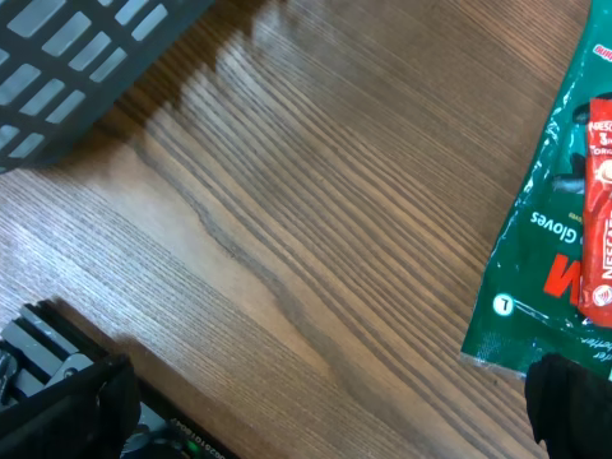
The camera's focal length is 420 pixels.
In this photo, does the surface at (241, 291) lie less than 6.2 inches from the point the shot was taken from? Answer yes or no. Answer: no
what depth is the surface at (323, 423) at
(Unit: inches) Answer: 11.6 inches
Along the viewing direction, how far away is the surface at (176, 168)? (Unit: inches) Answer: 12.2 inches
what is distance of the surface at (321, 361) to the camera
(Unit: inches) Answer: 11.6 inches
camera to the surface at (276, 389) distance pls
(Unit: inches) Answer: 11.7 inches
